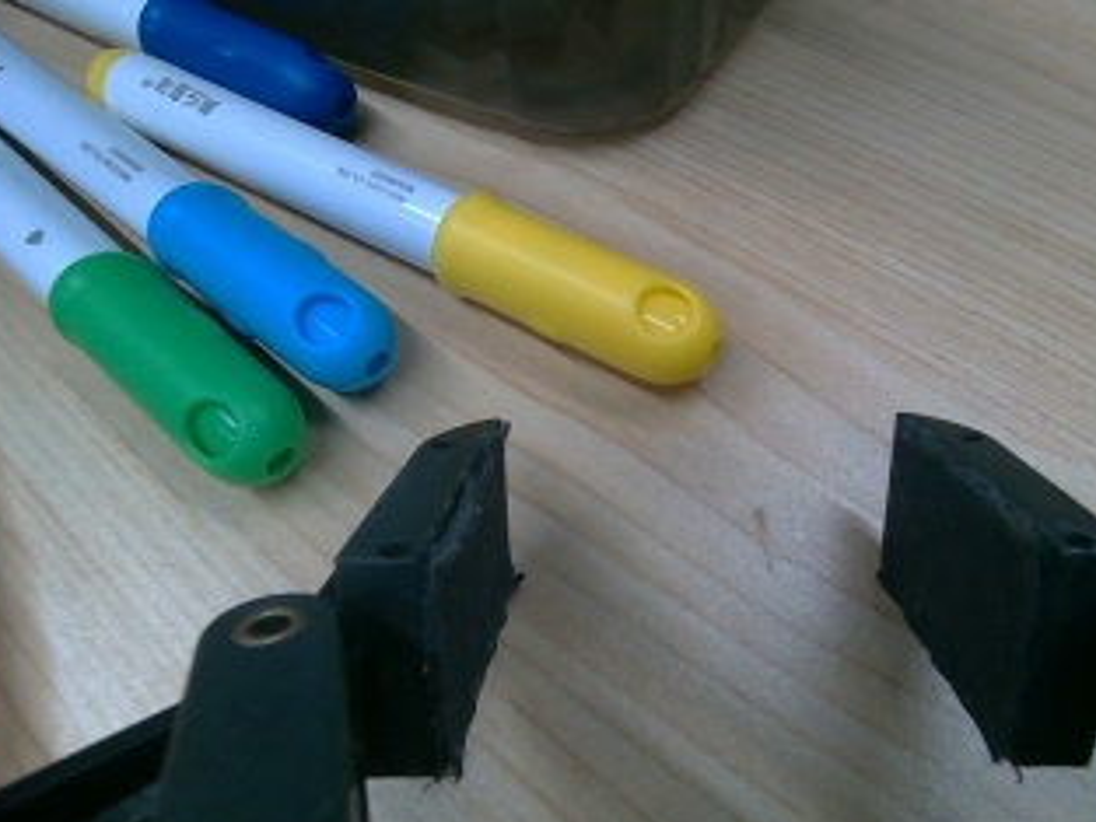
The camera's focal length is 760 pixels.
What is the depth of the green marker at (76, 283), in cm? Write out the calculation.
True span ≈ 1.4 cm
Endpoints: (50, 310), (114, 245)
Span in the image = √((114 - 50)² + (310 - 245)²) = 91 px
Depth = focal length × true span / span in the image = 760 × 1.4 / 91 = 11.7 cm
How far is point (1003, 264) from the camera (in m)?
0.136
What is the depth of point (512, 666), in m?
0.102
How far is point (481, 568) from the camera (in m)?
0.078
